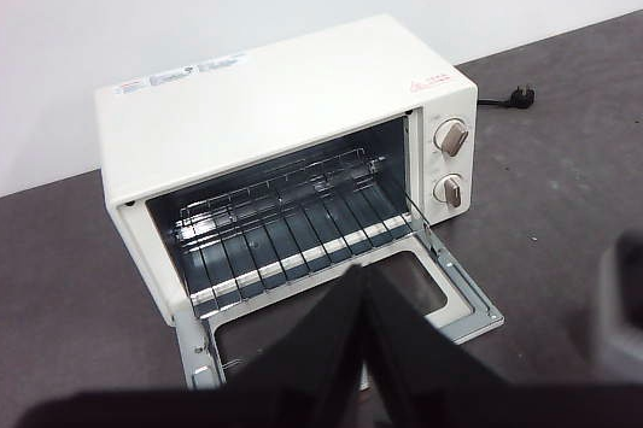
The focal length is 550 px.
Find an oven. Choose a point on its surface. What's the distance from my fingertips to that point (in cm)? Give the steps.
Where the fingertips would meet: pixel (367, 303), depth ≈ 12.3 cm
Oven: pixel (269, 87), depth ≈ 57.0 cm
Ahead = object depth - fingertip depth = 57.0 - 12.3 = 44.7 cm
Right of the fingertips ≈ -9.8 cm
Down from the fingertips ≈ -11.8 cm
Total distance = √(ahead² + right² + down²) = √(44.7² + (-9.8)² + (-11.8)²) = 47.3 cm
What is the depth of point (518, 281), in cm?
60.6
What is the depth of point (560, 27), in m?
1.029
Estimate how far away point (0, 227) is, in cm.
74.9
